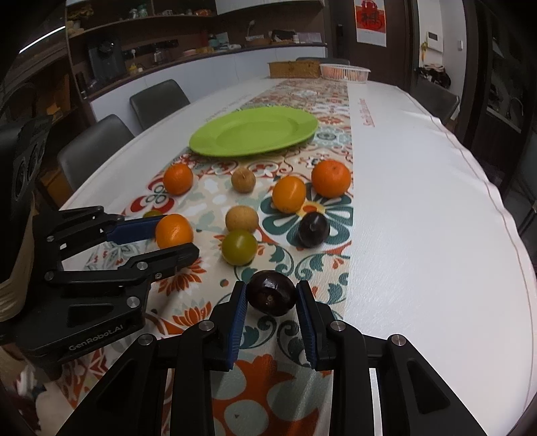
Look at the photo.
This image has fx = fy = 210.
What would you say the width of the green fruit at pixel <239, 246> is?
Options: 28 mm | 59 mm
28 mm
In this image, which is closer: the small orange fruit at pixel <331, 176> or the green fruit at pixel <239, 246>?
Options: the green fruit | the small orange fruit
the green fruit
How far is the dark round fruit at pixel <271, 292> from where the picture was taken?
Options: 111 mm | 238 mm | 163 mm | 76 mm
111 mm
